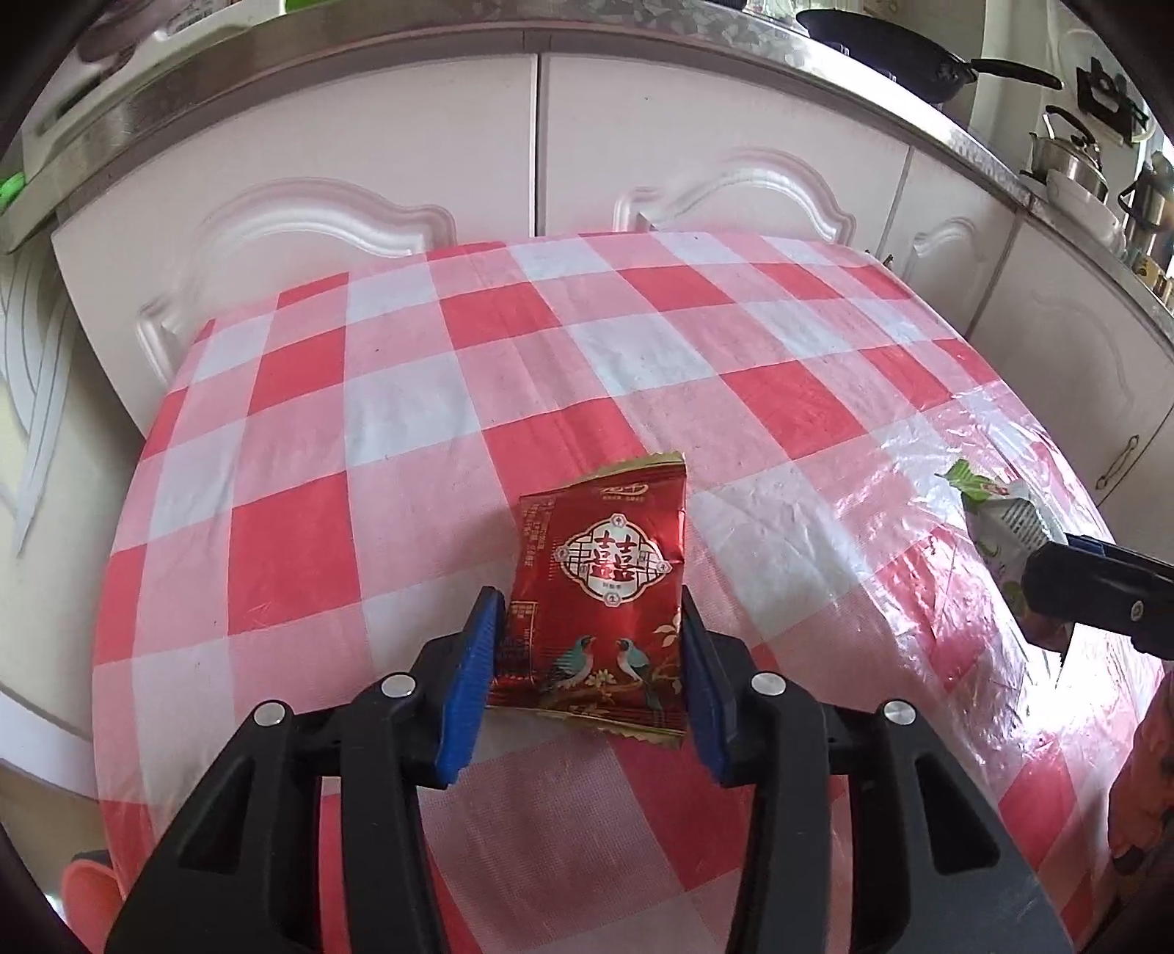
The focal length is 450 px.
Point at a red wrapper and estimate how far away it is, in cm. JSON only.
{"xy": [588, 647], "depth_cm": 10.2}
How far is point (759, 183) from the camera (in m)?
0.312
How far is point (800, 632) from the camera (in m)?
0.127
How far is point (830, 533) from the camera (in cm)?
15.1
